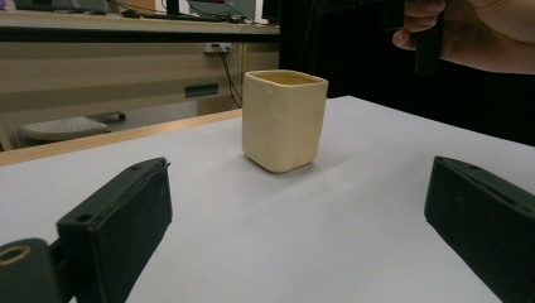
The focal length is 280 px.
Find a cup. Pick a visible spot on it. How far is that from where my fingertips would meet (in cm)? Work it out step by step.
Where the fingertips would meet: pixel (291, 169), depth: about 11.4 cm
Cup: pixel (284, 120), depth: about 29.6 cm
Ahead = object depth - fingertip depth = 29.6 - 11.4 = 18.2 cm
Right of the fingertips: about 0.8 cm
Down from the fingertips: about -4.1 cm
Straight-line distance = sqrt(ahead^2 + right^2 + down^2) = sqrt(18.2^2 + 0.8^2 + (-4.1)^2) = 18.7 cm
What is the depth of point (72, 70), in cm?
114.7
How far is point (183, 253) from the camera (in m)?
0.215
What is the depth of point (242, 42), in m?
1.393
